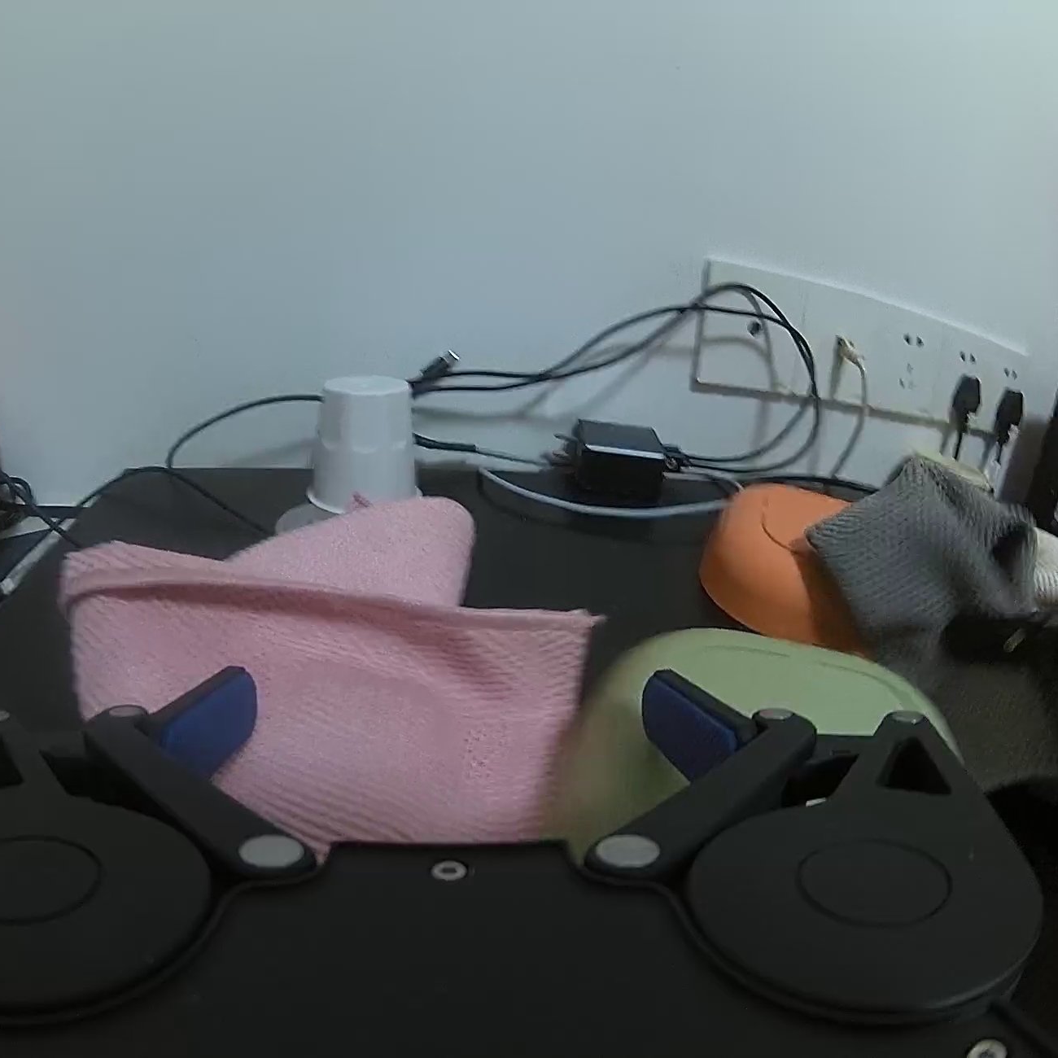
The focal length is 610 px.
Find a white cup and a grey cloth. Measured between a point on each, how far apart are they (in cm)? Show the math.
White cup: pixel (364, 453), depth ≈ 32.3 cm
Grey cloth: pixel (929, 548), depth ≈ 20.5 cm
Gap across the image ≈ 25.9 cm
Depth gap = 32.3 - 20.5 = 11.8 cm
Distance = √(gap across the image² + depth gap²) = √(25.9² + 11.8²) = 28.5 cm
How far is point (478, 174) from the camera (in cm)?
34.1
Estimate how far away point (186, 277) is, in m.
0.36
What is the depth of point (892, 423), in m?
0.42
